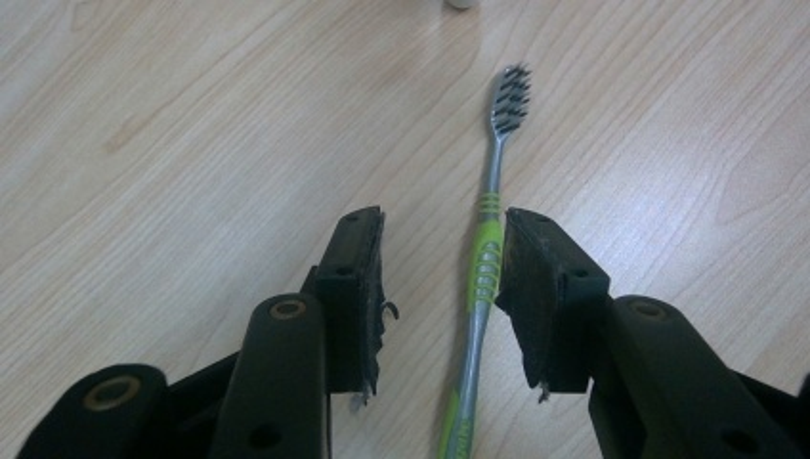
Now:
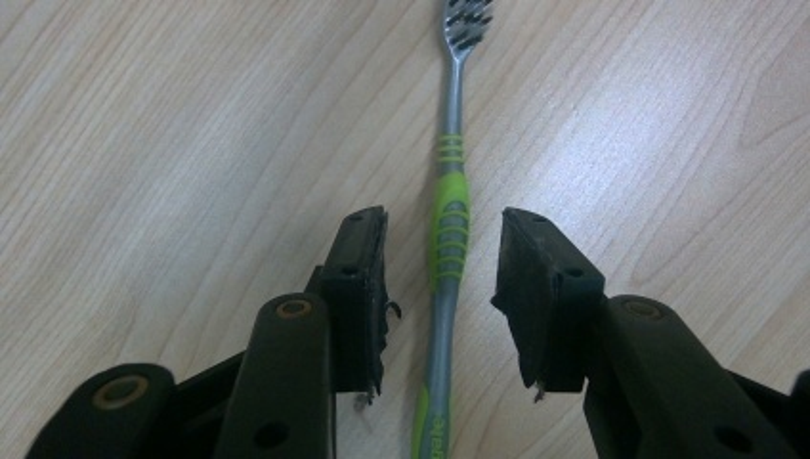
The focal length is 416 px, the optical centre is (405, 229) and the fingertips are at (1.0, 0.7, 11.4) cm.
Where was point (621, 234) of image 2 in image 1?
[622, 283]
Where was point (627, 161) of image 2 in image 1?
[627, 226]
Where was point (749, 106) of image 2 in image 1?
[723, 193]
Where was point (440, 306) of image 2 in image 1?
[472, 325]
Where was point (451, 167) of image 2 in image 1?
[490, 216]
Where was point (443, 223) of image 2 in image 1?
[481, 258]
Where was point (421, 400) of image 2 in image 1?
[450, 405]
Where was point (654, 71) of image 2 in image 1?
[648, 161]
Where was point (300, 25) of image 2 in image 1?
[386, 106]
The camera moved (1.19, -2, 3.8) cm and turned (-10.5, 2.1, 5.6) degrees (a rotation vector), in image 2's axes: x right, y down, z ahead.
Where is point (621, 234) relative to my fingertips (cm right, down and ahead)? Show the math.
Match in image 1: (622, 283)
Lens distortion: small
Corrected for the turn = (622, 283) rotated by (10.5, -2.1, -5.6) degrees = (603, 186)
Disparity in y = 186 - 234 = -48 px
Pixels from centre = 186 - 229 = -43 px
Depth = (focal length * move down - pixels from centre * move ahead) / disparity = (416 * (-2) - (-43) * 3.8) / (-48) = (-832 - (-163.4)) / (-48) = -668.6 / (-48) = 13.9 cm
Right of the camera = (x - centre x) * depth / focal length = (621 - 405) * 13.9 / 416 = 7.2 cm
Down from the camera = (y - centre y) * depth / focal length = (234 - 229) * 13.9 / 416 = 0.2 cm
Offset = (right, down, depth) - fingertips = (7.2, 0.2, 13.9) - (1.0, 0.7, 11.4) = (6.2, -0.5, 2.5) cm
Between the fingers? no
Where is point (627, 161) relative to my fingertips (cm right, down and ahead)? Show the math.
Match in image 1: (627, 226)
Lens distortion: small
Corrected for the turn = (627, 226) rotated by (10.5, -2.1, -5.6) degrees = (607, 128)
Disparity in y = 128 - 161 = -33 px
Pixels from centre = 128 - 229 = -101 px
Depth = (focal length * move down - pixels from centre * move ahead) / disparity = (416 * (-2) - (-101) * 3.8) / (-33) = (-832 - (-383.8)) / (-33) = -448.2 / (-33) = 13.6 cm
Right of the camera = (x - centre x) * depth / focal length = (627 - 405) * 13.6 / 416 = 7.3 cm
Down from the camera = (y - centre y) * depth / focal length = (161 - 229) * 13.6 / 416 = -2.2 cm
Offset = (right, down, depth) - fingertips = (7.3, -2.2, 13.6) - (1.0, 0.7, 11.4) = (6.3, -2.9, 2.2) cm
Between the fingers? no
